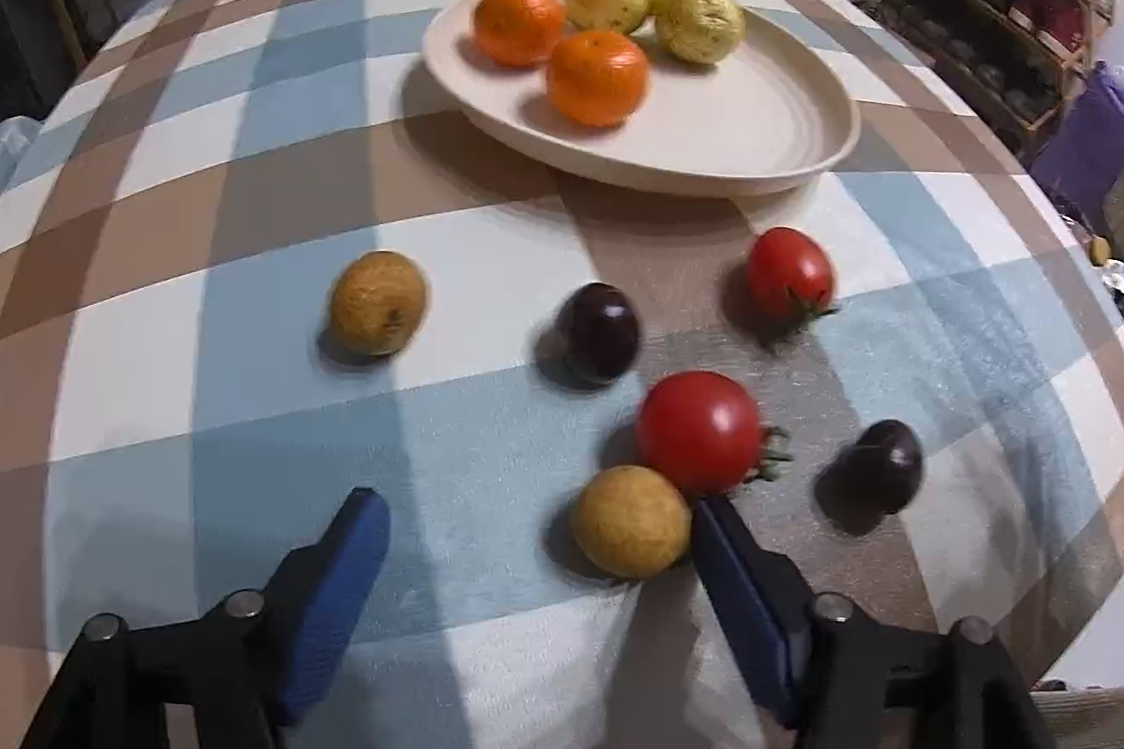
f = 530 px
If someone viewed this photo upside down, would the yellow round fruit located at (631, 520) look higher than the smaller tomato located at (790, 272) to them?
Yes
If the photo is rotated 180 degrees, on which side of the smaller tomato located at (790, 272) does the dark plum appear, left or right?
Right
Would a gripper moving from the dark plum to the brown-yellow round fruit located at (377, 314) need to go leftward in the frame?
Yes
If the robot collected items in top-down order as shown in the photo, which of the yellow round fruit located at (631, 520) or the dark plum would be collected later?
The yellow round fruit
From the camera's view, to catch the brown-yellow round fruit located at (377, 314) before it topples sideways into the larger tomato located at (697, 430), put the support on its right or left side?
Right
